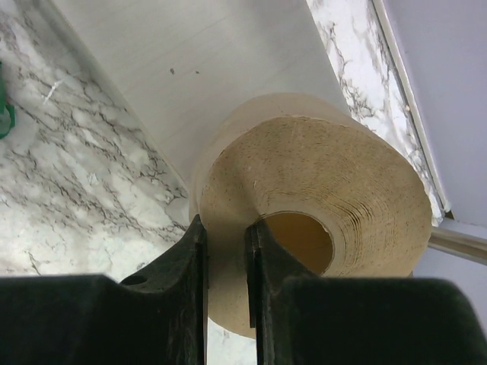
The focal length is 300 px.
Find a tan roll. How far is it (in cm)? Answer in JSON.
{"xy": [342, 201], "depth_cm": 13.6}
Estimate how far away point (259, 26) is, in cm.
26.1
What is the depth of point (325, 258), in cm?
14.8
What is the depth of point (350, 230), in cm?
14.1
